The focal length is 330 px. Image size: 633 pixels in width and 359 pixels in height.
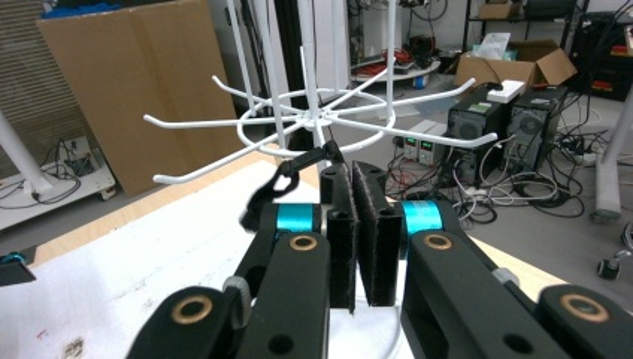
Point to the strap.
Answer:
(279, 186)

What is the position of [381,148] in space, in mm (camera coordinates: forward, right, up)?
(2029, 408, 188)

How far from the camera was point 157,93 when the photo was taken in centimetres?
173.9

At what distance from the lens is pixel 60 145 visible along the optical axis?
1992mm

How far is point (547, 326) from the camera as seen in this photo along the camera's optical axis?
0.175 feet

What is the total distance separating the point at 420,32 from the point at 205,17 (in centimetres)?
239.8

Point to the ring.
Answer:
(312, 120)

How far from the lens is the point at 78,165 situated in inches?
75.36

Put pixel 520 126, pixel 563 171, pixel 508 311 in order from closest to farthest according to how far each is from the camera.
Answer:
pixel 508 311 < pixel 520 126 < pixel 563 171

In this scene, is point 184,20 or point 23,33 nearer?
point 184,20

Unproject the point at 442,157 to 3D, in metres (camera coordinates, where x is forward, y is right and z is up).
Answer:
(1.627, 0.635, 0.106)

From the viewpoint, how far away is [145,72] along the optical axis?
1.664 meters

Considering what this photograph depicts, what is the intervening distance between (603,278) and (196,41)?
2.041 metres

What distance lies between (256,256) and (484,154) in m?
1.588

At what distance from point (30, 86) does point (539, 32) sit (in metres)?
3.733

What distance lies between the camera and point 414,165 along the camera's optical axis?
5.818ft

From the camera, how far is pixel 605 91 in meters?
2.151

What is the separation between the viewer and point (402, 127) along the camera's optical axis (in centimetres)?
218.5

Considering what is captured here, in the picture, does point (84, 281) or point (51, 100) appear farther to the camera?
point (51, 100)
